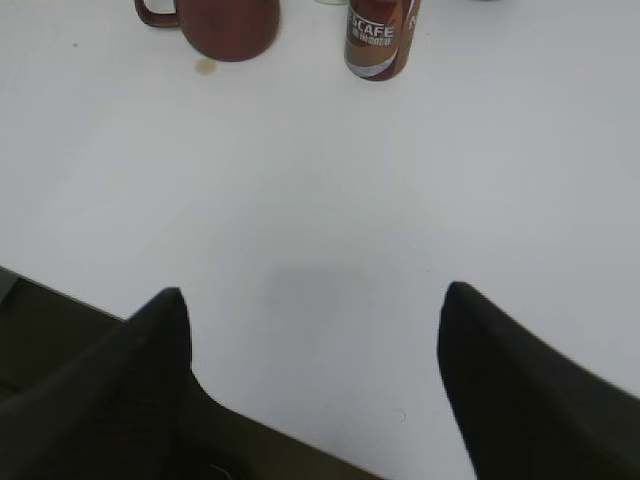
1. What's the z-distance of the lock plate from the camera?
This photo doesn't show any lock plate.
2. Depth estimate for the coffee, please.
39.0 centimetres.
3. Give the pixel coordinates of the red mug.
226,26
